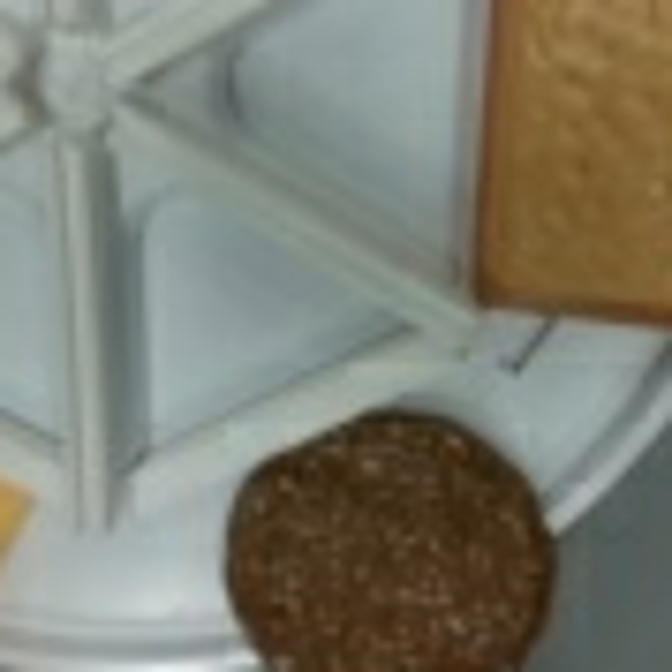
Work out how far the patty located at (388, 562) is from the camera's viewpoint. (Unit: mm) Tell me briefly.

About 251 mm from the camera.

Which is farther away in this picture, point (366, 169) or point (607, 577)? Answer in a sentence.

Point (607, 577) is more distant.

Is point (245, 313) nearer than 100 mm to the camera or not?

No

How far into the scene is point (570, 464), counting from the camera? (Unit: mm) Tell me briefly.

Maybe 249 mm.

